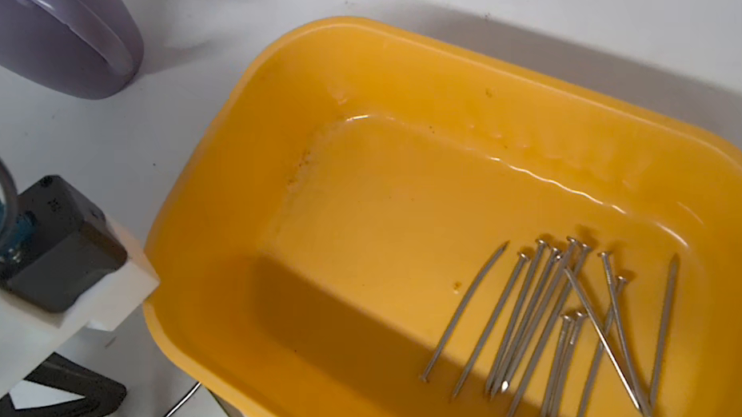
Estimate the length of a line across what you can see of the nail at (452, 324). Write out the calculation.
Physical size ≈ 7.2 cm
Edge pixels: (420, 379), (501, 244)
Apparent size = √((501 - 420)² + (379 - 244)²) = 157 px
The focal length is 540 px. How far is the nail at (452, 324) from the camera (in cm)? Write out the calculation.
Distance from the camera = focal length × physical size / apparent size = 540 × 7.2 / 157 = 24.8 cm
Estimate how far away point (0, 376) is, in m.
0.183
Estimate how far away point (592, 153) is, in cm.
24.3
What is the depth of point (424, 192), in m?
0.286
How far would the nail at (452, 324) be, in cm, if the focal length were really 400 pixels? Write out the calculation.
Distance from the camera = focal length × physical size / apparent size = 400 × 7.2 / 157 = 18.3 cm
